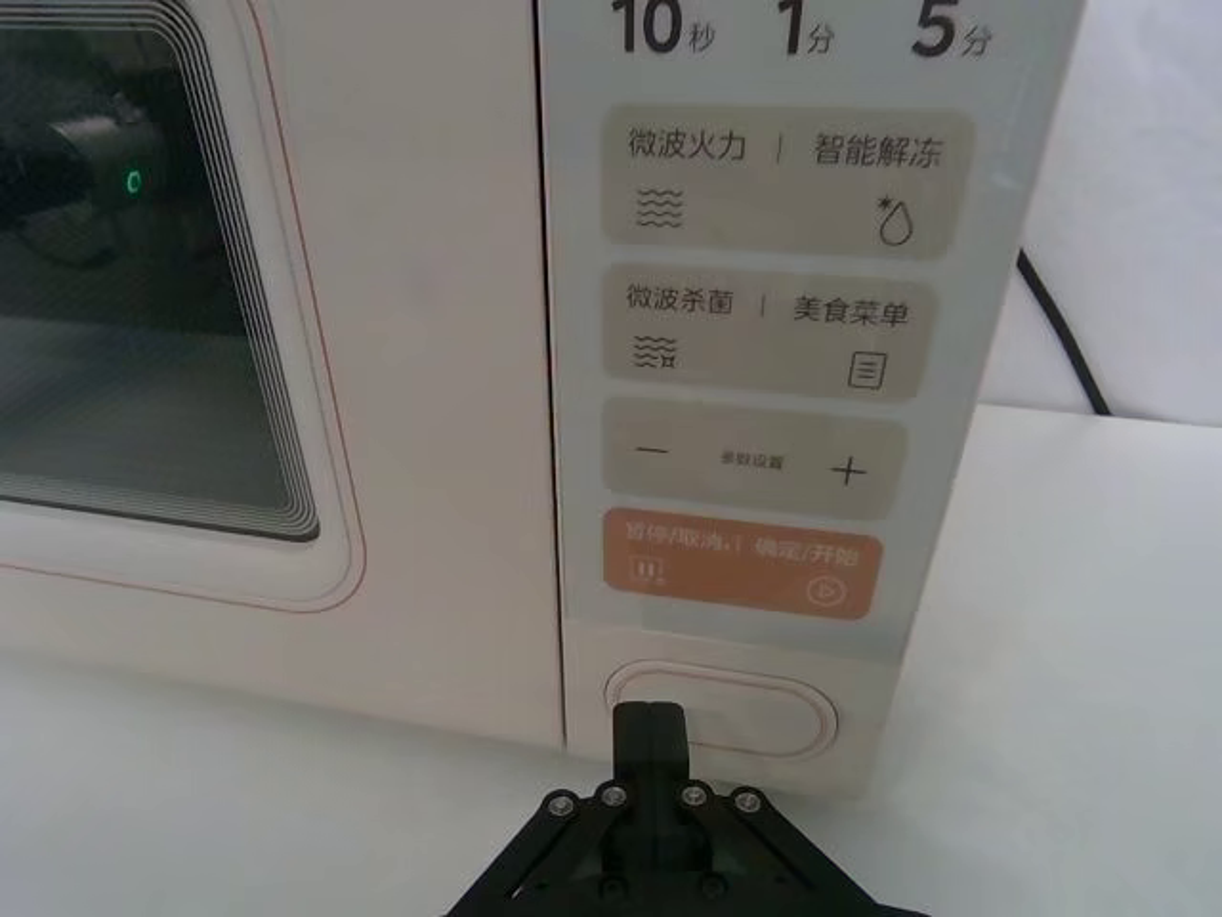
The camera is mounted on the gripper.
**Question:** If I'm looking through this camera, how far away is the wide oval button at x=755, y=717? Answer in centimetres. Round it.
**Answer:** 19 cm

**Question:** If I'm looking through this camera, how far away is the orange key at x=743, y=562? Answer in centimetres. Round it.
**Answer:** 16 cm

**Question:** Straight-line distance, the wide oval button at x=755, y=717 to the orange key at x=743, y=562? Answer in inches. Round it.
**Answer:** 2 in

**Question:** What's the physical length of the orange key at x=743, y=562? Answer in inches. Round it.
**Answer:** 2 in

